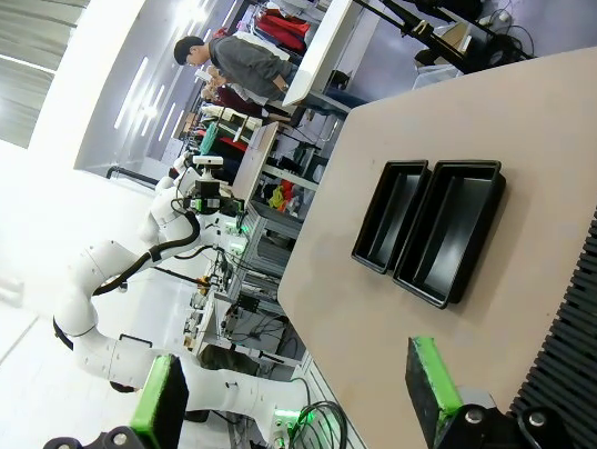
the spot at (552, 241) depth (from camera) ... 0.36 meters
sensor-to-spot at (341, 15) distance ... 1.93 meters
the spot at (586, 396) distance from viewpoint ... 0.24 meters
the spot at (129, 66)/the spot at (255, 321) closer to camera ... the spot at (255, 321)
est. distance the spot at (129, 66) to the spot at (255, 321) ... 3.35 meters
